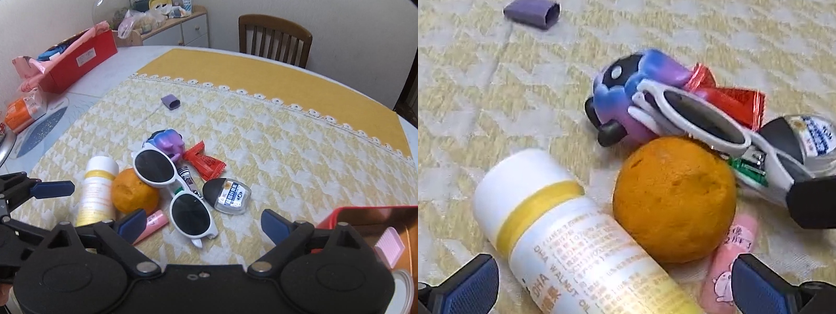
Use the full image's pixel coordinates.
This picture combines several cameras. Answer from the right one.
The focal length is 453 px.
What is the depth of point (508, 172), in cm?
17.6
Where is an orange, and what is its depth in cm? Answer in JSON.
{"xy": [674, 198], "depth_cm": 17.0}
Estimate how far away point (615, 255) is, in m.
0.156
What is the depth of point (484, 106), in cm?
26.0
